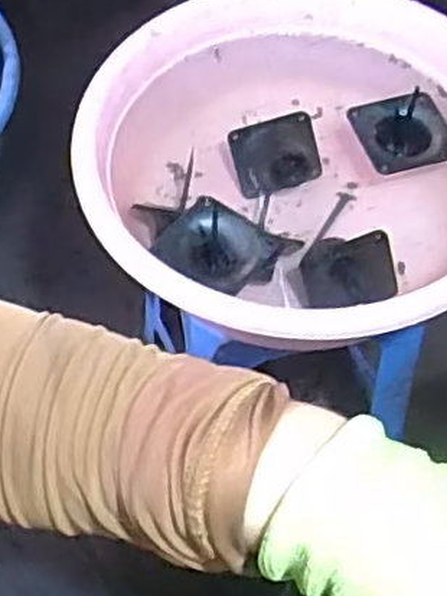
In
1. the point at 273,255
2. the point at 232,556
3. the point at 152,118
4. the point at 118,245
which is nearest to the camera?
the point at 232,556

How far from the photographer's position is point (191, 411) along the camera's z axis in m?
0.26

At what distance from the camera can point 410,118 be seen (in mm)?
861

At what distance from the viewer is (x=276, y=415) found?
261 mm

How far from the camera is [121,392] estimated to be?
281mm

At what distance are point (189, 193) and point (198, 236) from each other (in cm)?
9.3

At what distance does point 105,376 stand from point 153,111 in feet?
2.10

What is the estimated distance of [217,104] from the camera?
0.92 metres

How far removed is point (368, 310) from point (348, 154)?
269 millimetres

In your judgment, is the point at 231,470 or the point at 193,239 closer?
the point at 231,470

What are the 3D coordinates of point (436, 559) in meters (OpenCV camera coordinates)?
(0.058, 0.072, 0.227)

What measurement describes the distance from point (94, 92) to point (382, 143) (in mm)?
306

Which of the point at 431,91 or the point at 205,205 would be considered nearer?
the point at 205,205

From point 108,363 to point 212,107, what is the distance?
670 mm

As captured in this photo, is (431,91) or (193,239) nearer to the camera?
(193,239)

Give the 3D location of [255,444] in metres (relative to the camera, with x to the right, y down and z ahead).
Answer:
(0.010, 0.046, 0.254)

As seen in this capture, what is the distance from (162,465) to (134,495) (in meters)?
0.01

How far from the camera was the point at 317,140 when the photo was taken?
2.946ft

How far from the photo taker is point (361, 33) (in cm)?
91.4

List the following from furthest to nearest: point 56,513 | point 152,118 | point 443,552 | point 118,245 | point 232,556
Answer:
point 152,118, point 118,245, point 56,513, point 232,556, point 443,552

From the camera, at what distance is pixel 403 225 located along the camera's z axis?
871 mm

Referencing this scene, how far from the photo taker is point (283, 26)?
0.93m

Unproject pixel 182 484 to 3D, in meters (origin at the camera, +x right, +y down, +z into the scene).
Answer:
(-0.013, 0.059, 0.254)
